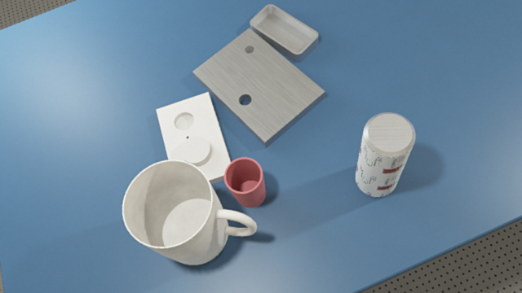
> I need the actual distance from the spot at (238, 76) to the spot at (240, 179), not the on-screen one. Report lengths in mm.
162
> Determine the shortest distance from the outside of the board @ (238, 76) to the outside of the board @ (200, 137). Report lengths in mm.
4
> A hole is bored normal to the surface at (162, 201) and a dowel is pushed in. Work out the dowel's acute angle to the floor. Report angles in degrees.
4
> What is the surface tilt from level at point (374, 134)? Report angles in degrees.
0
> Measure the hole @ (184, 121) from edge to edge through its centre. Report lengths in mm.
30
